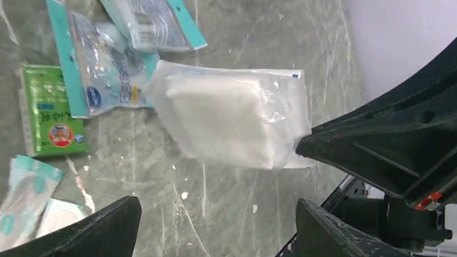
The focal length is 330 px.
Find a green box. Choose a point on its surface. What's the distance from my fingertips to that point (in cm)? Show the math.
Where the fingertips would meet: at (232, 208), depth ≈ 14.9 cm
Green box: at (52, 134), depth ≈ 20.8 cm
Forward = object depth − fingertip depth = 20.8 − 14.9 = 5.9 cm
Right of the fingertips ≈ -11.4 cm
Down from the fingertips ≈ -3.9 cm
Straight-line distance = √(forward² + right² + down²) = √(5.9² + (-11.4)² + (-3.9)²) = 13.4 cm
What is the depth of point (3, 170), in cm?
20.6
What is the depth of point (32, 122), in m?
0.202
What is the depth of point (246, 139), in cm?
20.5
